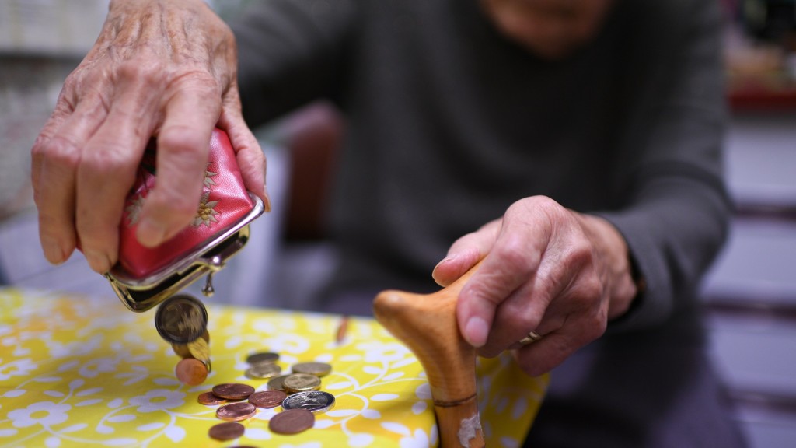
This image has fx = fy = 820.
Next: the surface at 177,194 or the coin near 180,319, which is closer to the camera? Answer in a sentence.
It looks like the surface at 177,194 is nearer.

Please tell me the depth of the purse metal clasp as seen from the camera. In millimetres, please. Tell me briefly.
359 mm.

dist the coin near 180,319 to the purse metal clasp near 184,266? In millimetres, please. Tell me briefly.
About 45 mm apart.

